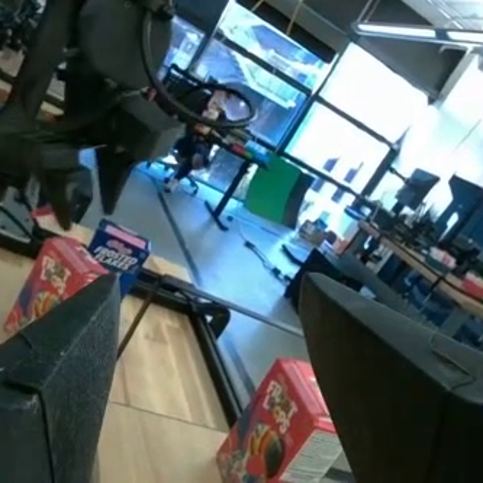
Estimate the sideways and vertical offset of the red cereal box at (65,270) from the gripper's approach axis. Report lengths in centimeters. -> It's 12.5 centimeters left and 15.9 centimeters down in the gripper's frame.
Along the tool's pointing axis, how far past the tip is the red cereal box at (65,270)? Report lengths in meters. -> Around 0.329 meters to go.
